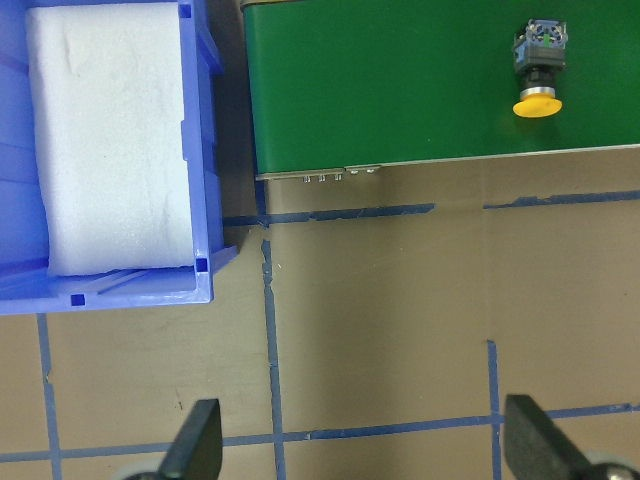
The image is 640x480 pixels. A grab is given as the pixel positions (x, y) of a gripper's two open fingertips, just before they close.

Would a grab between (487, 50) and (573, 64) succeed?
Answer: Yes

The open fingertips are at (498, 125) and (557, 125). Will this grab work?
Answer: No

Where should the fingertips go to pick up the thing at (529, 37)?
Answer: [[499, 72], [559, 75]]

